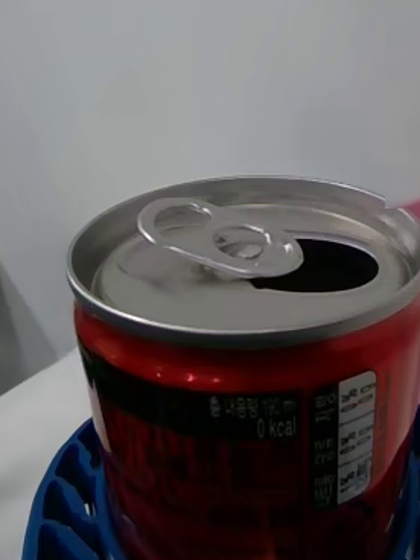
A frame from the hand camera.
Tell me whether point (x=110, y=120) is closer to the camera than point (x=294, y=155). Answer yes or no. No.
whats closer to the camera point (x=6, y=247) or point (x=356, y=0) Point (x=356, y=0).
What depth does the camera see point (x=102, y=15) at? No need to be exact. Don't use digits. Seventy-six centimetres.
Please give distance of point (x=102, y=15) from point (x=110, y=120). No need to be exact. Don't use digits. Sixteen centimetres.
